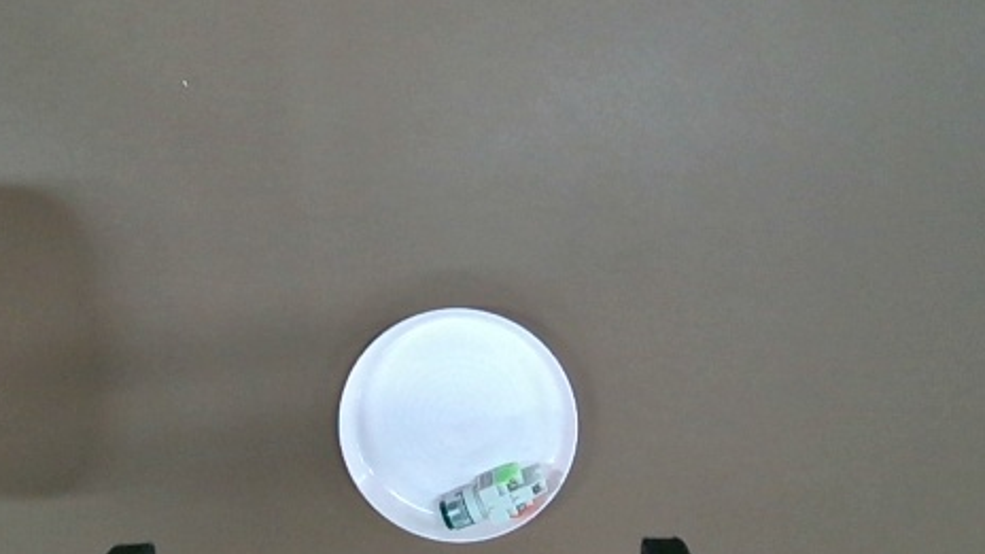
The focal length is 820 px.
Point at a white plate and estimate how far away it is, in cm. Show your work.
Position in the image: (457, 393)
Edges: (340, 425), (576, 425)
Apparent size = 576 − 340 = 236 px
Real size ≈ 18.3 cm
Depth = focal length × real size / apparent size = 820 × 18.3 / 236 = 63.6 cm
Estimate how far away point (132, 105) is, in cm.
63.9
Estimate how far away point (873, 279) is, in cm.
62.6
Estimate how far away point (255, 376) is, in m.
0.653
